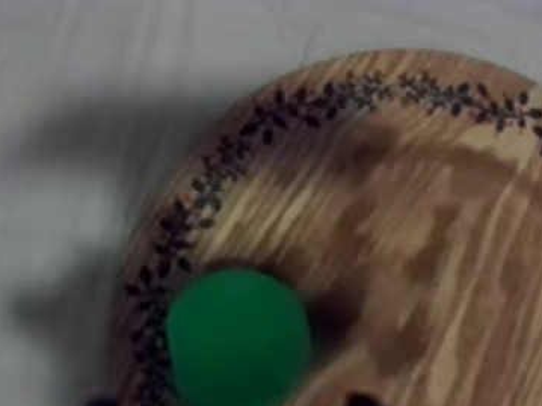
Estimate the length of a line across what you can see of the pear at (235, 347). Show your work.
Actual span: about 6.2 cm
Edges: (181, 293), (286, 399)
Span in the image = sqrt((286 - 181)^2 + (399 - 293)^2) = 149 px
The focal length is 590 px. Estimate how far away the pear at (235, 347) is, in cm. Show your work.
Distance = focal length * actual span / span in the image = 590 * 6.2 / 149 = 24.6 cm
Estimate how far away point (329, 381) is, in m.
0.284
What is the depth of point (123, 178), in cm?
28.7
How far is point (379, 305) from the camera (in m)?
0.281
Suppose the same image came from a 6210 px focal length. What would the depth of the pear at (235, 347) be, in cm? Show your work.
Distance = focal length * actual span / span in the image = 6210 * 6.2 / 149 = 258.4 cm
